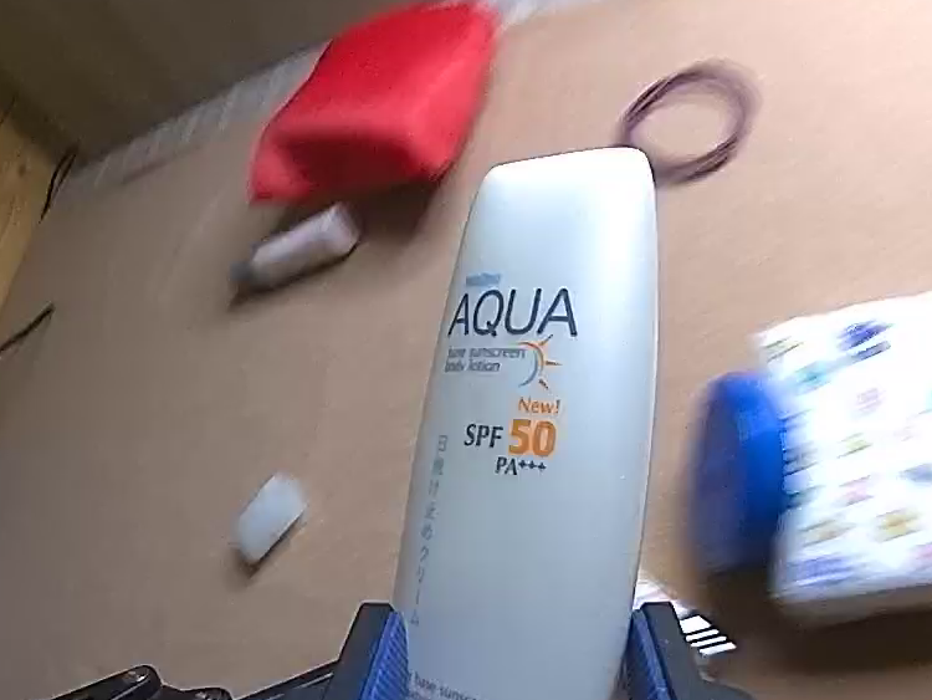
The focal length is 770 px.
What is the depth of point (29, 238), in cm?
62.2
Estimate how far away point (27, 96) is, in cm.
54.1
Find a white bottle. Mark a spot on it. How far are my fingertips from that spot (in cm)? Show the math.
Where the fingertips would meet: at (518, 639), depth ≈ 12.9 cm
White bottle: at (525, 516), depth ≈ 11.0 cm
Ahead = object depth − fingertip depth = 11.0 − 12.9 = -1.9 cm
Right of the fingertips ≈ 0.1 cm
Down from the fingertips ≈ -2.4 cm
Distance = √(ahead² + right² + down²) = √((-1.9)² + 0.1² + (-2.4)²) = 3.1 cm
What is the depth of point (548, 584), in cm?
10.7
